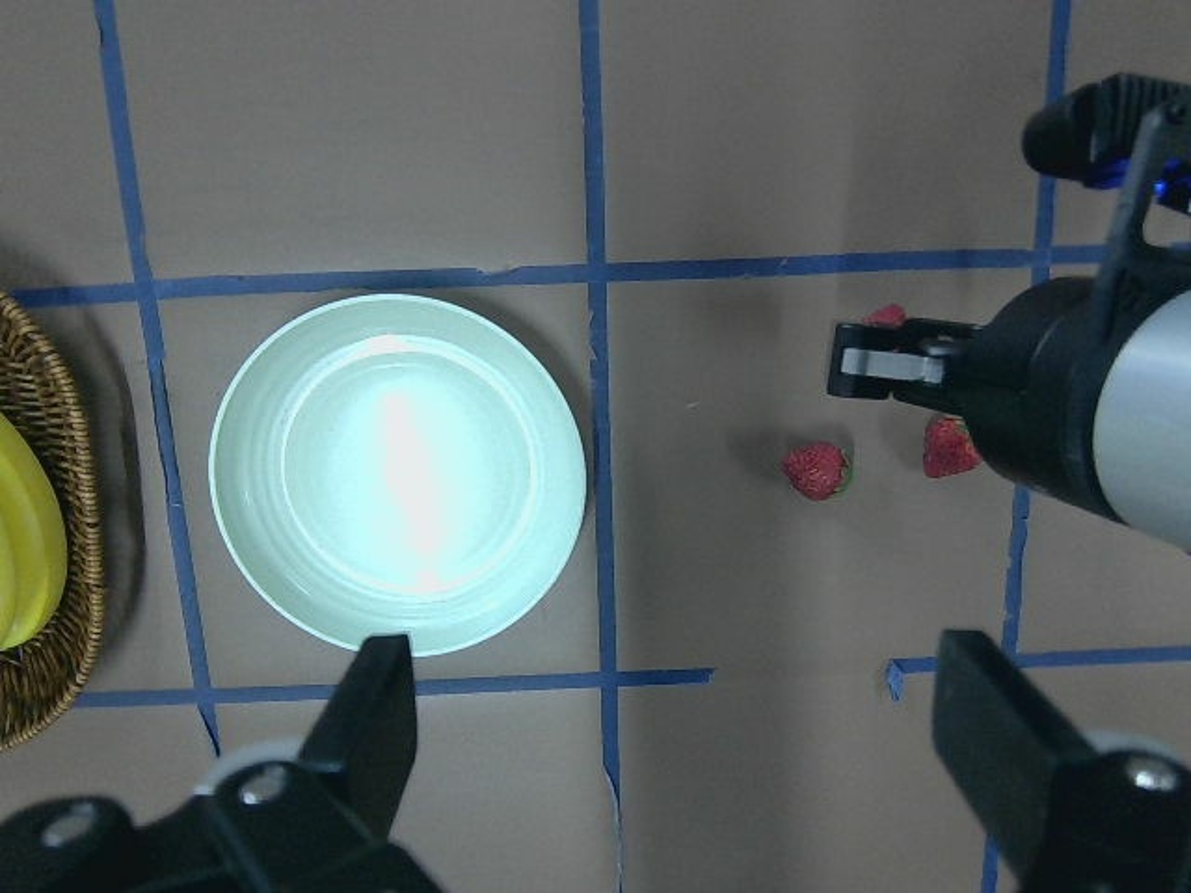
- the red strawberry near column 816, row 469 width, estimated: 1.3 inches
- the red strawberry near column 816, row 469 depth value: 18.0 inches
